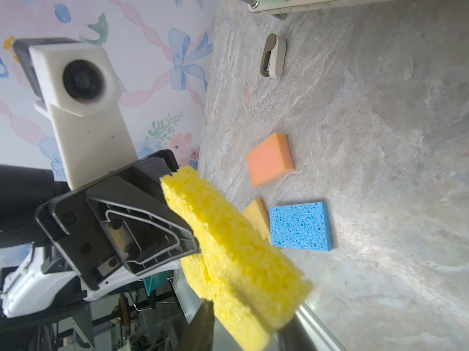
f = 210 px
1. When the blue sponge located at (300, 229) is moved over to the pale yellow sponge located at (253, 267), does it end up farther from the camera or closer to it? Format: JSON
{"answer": "closer"}
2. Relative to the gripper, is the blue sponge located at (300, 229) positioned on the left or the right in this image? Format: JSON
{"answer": "right"}
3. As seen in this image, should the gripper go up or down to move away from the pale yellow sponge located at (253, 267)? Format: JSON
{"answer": "down"}
